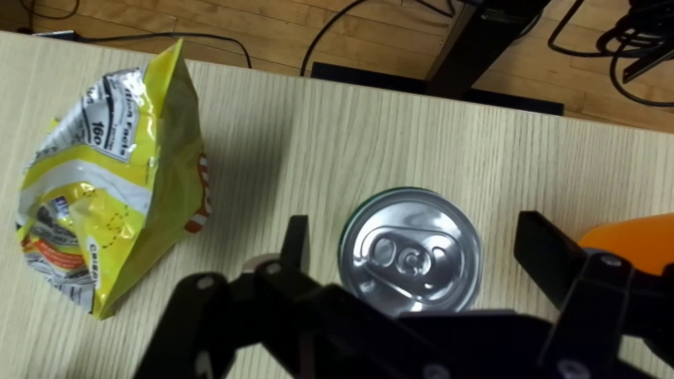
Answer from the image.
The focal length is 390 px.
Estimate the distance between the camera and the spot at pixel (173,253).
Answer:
The camera is 0.248 metres from the spot at pixel (173,253).
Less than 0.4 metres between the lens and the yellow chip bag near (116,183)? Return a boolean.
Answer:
True
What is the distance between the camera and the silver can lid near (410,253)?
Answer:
Around 0.144 metres.
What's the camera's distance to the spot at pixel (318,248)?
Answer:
I'd estimate 0.250 metres.
